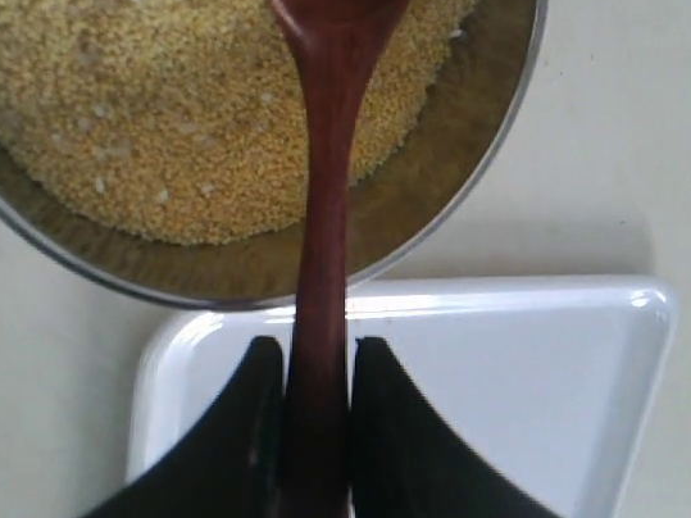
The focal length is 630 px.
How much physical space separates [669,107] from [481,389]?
0.493 ft

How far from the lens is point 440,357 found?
0.269m

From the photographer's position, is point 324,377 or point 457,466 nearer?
point 457,466

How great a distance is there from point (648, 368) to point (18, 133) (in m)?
0.310

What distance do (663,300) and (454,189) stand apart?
0.661 feet

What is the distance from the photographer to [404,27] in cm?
16.2

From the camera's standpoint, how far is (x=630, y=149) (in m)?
0.282

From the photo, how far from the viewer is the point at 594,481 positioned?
349mm

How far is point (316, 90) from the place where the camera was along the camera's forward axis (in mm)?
127

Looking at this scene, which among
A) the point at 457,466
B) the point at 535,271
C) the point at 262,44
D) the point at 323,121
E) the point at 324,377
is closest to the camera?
the point at 457,466

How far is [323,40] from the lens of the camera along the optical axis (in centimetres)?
12.9

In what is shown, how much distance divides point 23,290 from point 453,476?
0.150 meters

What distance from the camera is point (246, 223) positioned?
16.4 centimetres

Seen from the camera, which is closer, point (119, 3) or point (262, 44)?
point (119, 3)

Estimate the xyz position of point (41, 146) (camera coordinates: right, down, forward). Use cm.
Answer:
(-6.3, -2.3, 12.8)

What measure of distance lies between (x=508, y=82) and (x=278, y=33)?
5.9cm

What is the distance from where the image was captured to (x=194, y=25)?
5.48 inches

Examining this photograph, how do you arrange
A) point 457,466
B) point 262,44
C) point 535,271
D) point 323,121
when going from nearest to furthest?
point 457,466, point 323,121, point 262,44, point 535,271

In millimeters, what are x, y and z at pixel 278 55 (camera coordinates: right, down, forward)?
(-17, -51, 155)

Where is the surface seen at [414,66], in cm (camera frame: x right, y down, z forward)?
(1.9, -5.2, 16.8)

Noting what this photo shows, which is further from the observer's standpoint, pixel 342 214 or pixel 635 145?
pixel 635 145

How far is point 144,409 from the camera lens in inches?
8.04

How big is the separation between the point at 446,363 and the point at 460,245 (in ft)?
0.172
